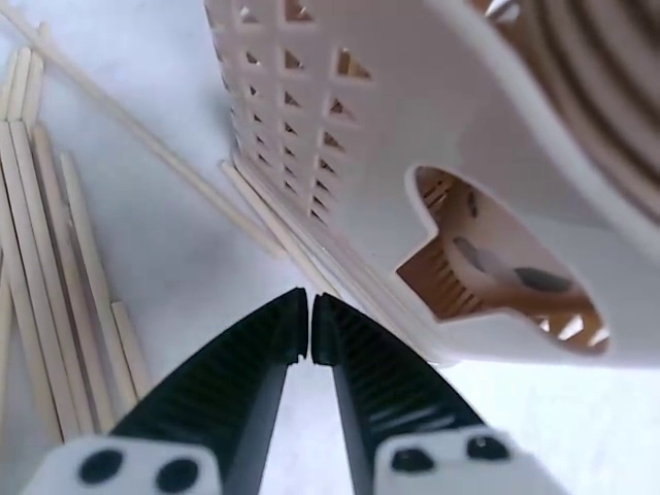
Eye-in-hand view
Question: How far is pixel <516, 139> from where the picture was taken, in millimeters? Leave out the unit.
Answer: 68

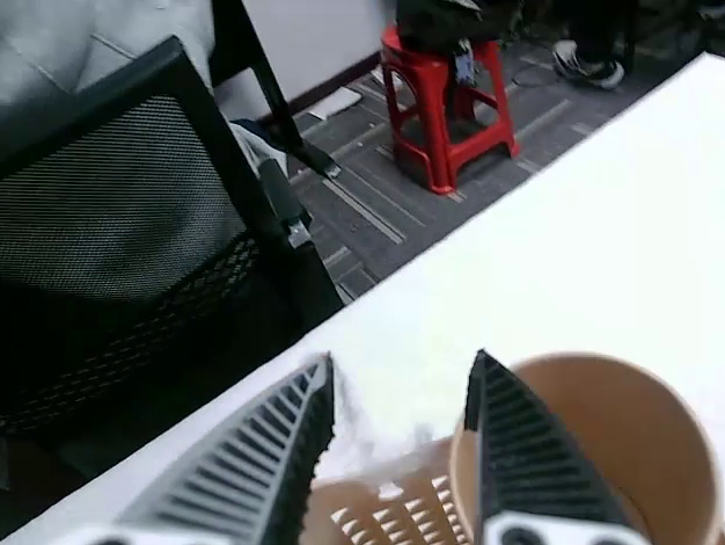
Question: How far is the red stool near <432, 109> from where the picture was taken, in millimeters? Leave out the unit.
Answer: 1451

